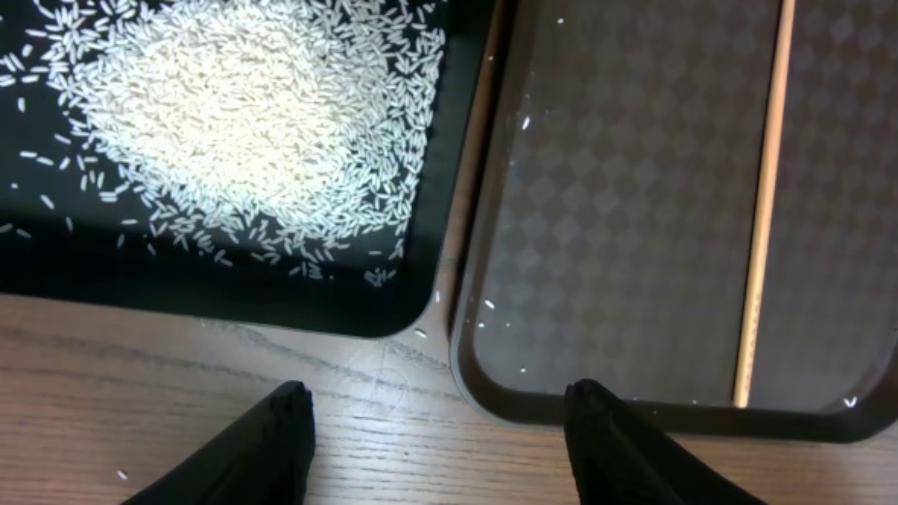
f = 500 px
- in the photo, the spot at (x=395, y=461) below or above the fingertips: below
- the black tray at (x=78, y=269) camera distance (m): 0.211
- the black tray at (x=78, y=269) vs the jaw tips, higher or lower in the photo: higher
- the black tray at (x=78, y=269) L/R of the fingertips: left
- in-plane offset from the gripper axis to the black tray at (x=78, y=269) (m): left 0.154; down 0.036
